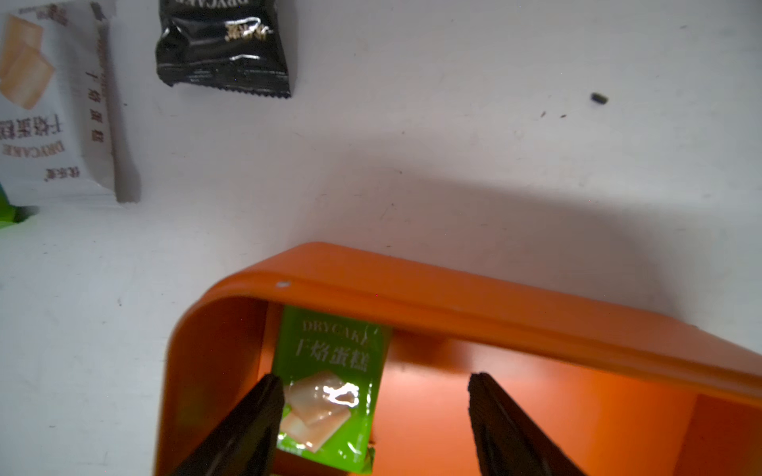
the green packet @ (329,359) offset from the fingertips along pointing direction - 8 millimetres
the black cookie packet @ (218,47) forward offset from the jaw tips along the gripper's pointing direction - 63 millimetres
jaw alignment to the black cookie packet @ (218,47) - 63 millimetres to the left; 102 millimetres up
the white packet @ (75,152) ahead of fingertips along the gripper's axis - 50 millimetres
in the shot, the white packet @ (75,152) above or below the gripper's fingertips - above
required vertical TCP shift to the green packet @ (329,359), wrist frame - 2 millimetres up
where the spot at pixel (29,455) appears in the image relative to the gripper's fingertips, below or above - below
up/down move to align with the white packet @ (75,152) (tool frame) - 66 millimetres up
